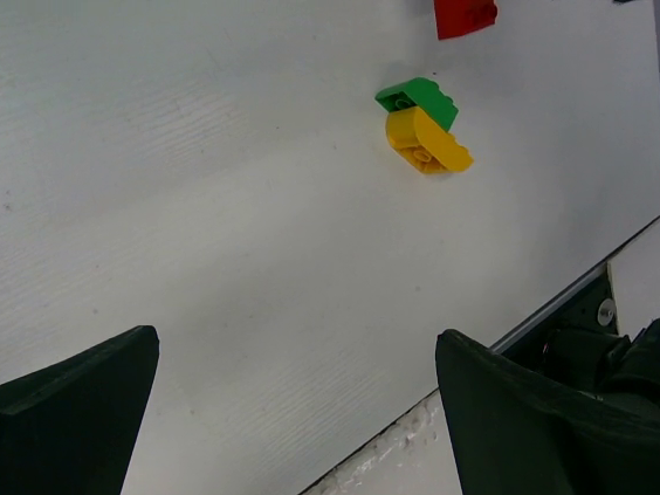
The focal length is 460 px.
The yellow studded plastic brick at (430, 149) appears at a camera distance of 30.9 centimeters.
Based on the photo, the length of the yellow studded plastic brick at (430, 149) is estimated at 6.3 centimeters.
